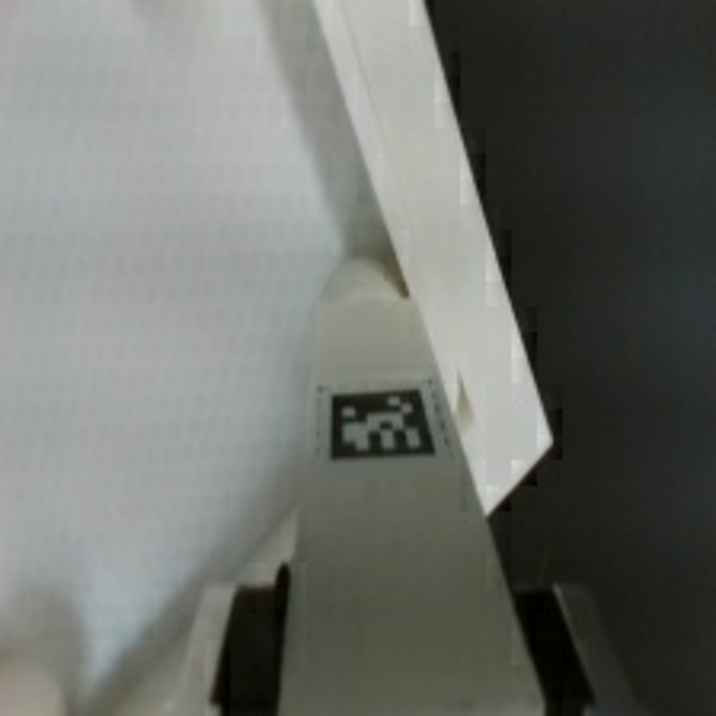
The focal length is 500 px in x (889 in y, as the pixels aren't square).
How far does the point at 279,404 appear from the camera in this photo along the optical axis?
195mm

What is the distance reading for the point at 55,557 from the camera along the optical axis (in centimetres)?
19.9

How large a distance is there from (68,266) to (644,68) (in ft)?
0.692

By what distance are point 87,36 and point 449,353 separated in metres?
0.134

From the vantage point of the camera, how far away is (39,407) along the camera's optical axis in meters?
0.189

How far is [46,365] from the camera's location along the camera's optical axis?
0.186 meters

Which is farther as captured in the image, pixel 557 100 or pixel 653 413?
pixel 653 413

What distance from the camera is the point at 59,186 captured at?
0.577 ft

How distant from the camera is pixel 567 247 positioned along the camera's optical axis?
0.193 meters

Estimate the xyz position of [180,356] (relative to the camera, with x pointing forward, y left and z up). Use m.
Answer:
(0.189, 0.068, -0.001)

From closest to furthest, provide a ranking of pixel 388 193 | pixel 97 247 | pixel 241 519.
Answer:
pixel 388 193, pixel 97 247, pixel 241 519

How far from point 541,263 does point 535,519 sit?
6.2 centimetres

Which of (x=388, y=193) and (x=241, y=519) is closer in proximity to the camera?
(x=388, y=193)

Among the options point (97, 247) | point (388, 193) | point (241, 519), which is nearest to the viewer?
point (388, 193)

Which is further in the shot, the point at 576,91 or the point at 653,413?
the point at 653,413

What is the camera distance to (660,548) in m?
0.220

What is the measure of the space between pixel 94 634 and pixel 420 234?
0.525 ft

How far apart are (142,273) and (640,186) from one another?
18.6 cm

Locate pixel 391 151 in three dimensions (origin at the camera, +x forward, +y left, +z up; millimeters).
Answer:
(155, -9, 35)

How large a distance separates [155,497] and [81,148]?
0.077 m

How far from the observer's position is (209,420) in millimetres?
194

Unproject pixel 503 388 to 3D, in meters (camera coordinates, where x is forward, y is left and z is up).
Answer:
(0.171, -0.047, -0.007)

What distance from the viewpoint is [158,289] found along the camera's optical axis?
18.5cm
